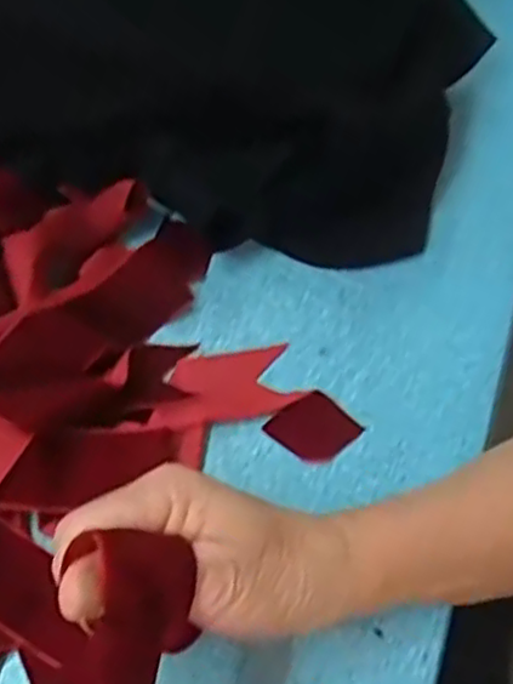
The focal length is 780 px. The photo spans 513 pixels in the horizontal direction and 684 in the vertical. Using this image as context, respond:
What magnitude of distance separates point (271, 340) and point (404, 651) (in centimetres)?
16.3

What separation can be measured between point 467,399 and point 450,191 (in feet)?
0.399

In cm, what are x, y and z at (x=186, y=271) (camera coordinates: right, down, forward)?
(-3.8, -3.7, 41.7)

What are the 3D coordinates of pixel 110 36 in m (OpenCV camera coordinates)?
(-0.077, -0.157, 0.419)

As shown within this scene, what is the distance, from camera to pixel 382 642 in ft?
1.070

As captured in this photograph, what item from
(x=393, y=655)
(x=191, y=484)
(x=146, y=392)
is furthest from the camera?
(x=146, y=392)

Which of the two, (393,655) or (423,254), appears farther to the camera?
(423,254)

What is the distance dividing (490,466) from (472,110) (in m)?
0.237

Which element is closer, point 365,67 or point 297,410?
point 297,410

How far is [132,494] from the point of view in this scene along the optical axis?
270 millimetres

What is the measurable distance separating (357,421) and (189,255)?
12.7 centimetres

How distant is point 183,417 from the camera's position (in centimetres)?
37.5

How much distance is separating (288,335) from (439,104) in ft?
0.499

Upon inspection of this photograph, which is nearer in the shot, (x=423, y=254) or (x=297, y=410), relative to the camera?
(x=297, y=410)

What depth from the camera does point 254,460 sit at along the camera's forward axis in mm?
368

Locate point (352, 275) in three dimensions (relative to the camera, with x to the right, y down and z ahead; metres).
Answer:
(0.050, -0.034, 0.420)

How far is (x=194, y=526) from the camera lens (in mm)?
267

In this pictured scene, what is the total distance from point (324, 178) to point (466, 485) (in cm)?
17.9

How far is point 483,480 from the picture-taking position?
1.048 ft

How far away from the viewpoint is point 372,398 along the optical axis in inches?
15.21

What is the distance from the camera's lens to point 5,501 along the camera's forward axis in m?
0.336

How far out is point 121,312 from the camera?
398 mm

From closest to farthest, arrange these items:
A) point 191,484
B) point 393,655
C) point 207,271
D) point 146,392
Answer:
point 191,484, point 393,655, point 146,392, point 207,271
